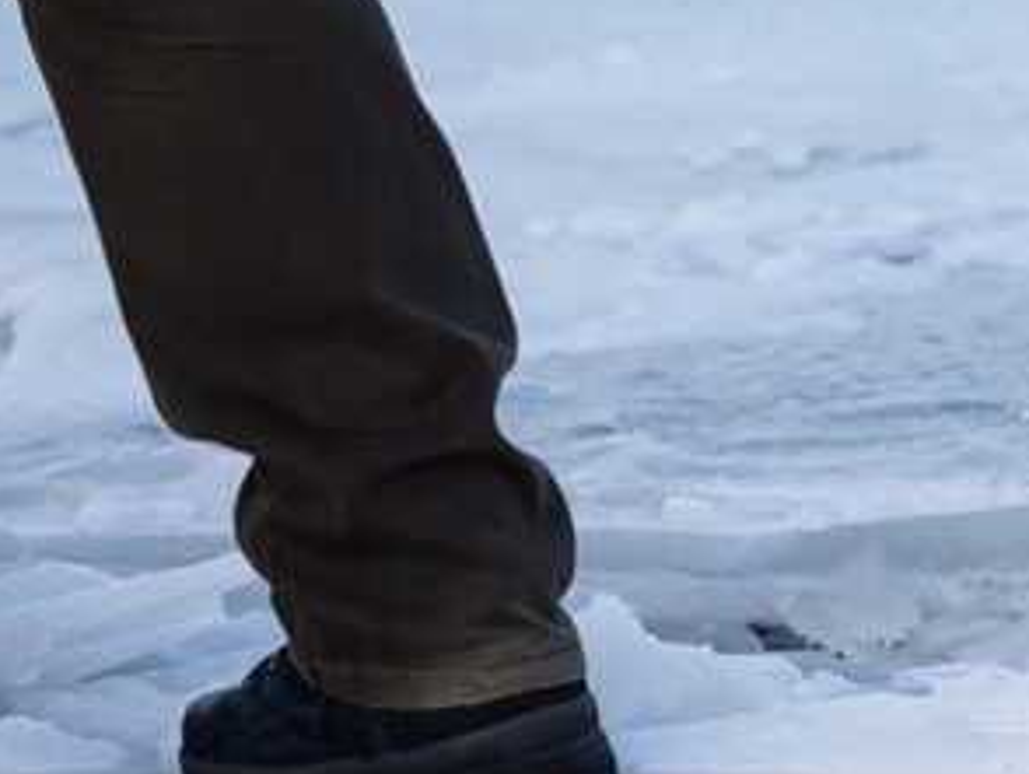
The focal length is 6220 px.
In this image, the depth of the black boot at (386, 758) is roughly 12.9 feet.
